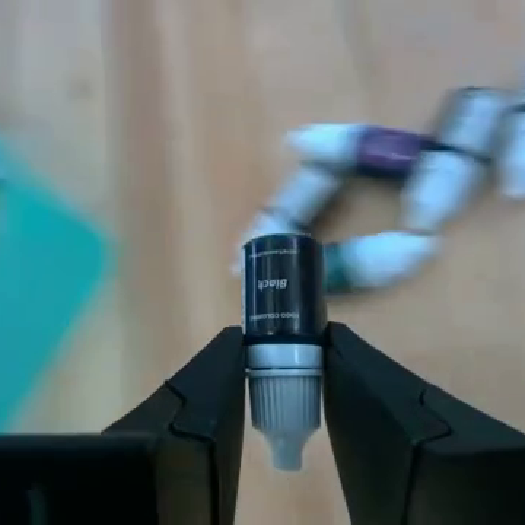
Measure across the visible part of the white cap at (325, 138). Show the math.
True size ≈ 1.5 cm
Edges: (325, 124), (325, 164)
Apparent size = 164 - 124 = 40 px
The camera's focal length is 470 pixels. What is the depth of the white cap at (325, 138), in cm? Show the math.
Depth = focal length × true size / apparent size = 470 × 1.5 / 40 = 17.6 cm
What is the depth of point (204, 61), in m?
0.226
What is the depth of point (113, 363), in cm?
20.8
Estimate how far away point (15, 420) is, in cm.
22.4
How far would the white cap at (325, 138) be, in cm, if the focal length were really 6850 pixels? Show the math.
Depth = focal length × true size / apparent size = 6850 × 1.5 / 40 = 256.9 cm
